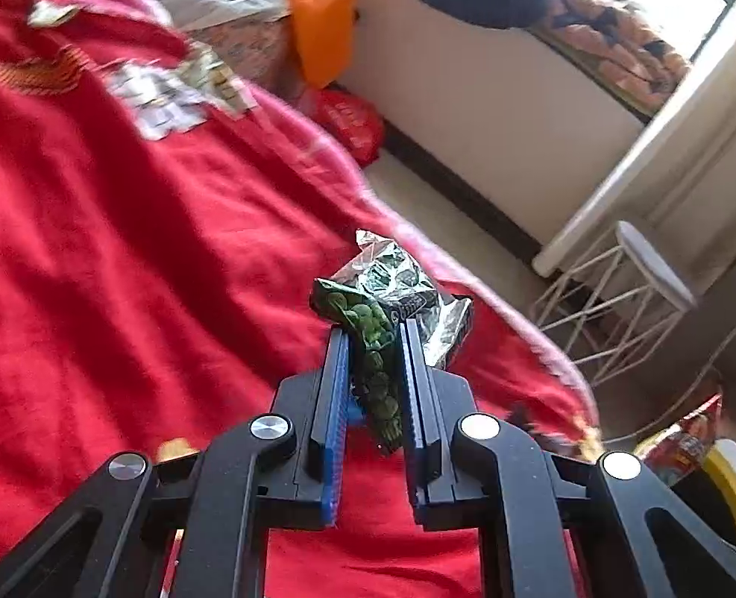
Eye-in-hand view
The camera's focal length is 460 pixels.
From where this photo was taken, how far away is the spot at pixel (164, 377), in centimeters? About 19.0 centimeters.
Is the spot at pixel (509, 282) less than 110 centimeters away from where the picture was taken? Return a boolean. False
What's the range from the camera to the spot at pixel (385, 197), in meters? About 1.398 meters.
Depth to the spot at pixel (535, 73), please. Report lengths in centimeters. About 123.0 centimeters.
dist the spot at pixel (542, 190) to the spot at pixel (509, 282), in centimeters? About 32.4 centimeters.
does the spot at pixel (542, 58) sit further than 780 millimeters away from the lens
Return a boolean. True
